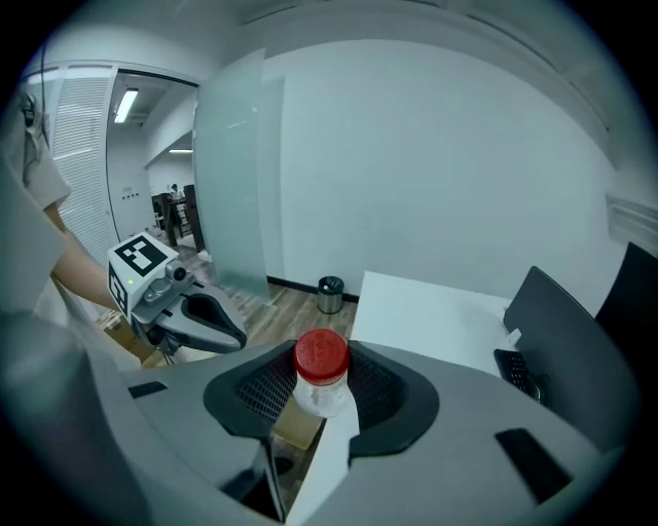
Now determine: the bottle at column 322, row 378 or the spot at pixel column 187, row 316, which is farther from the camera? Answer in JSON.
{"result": "spot at pixel column 187, row 316"}
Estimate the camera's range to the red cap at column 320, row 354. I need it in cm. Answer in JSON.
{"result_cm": 9.6}
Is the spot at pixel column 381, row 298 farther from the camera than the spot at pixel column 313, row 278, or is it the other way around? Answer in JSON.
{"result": "spot at pixel column 313, row 278"}
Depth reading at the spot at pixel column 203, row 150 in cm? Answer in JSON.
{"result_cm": 106.2}
